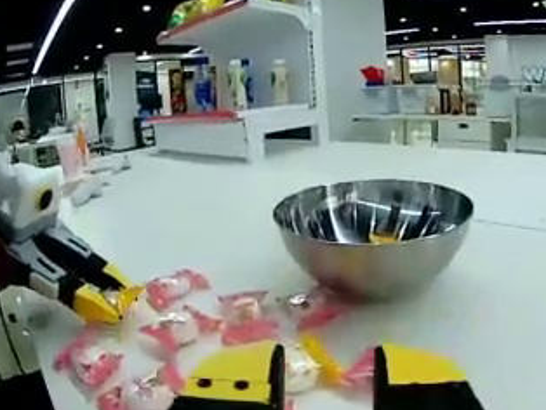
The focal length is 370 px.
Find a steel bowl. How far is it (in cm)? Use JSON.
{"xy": [345, 219], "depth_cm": 41.8}
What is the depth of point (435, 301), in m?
0.333
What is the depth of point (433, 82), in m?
2.811
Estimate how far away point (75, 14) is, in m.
4.452
